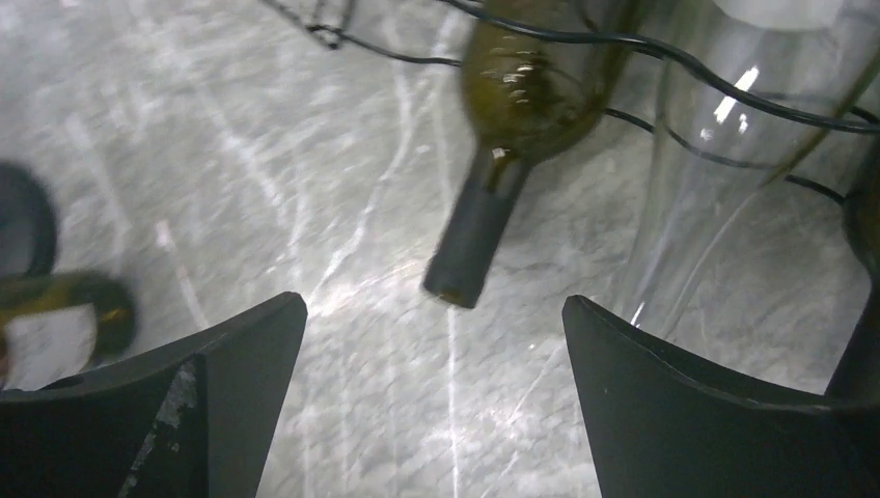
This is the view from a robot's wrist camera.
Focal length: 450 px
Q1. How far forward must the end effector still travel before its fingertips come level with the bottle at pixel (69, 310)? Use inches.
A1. approx. 2.7 inches

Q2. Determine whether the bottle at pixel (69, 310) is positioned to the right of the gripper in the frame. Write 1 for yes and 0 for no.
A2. 0

